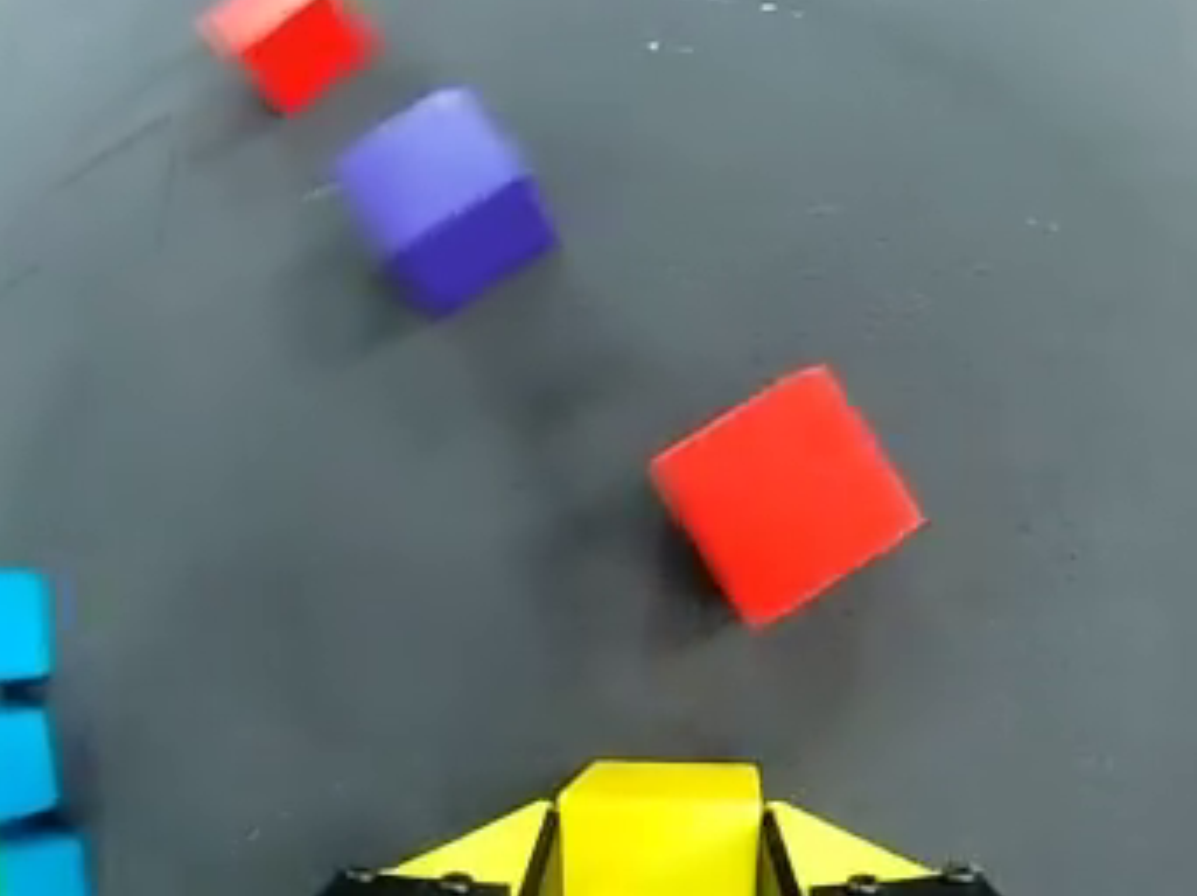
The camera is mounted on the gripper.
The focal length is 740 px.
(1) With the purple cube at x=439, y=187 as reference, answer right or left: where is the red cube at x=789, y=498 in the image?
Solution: right
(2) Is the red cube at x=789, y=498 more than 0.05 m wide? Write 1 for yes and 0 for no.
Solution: 0
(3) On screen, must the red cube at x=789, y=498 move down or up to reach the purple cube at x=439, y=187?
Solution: up
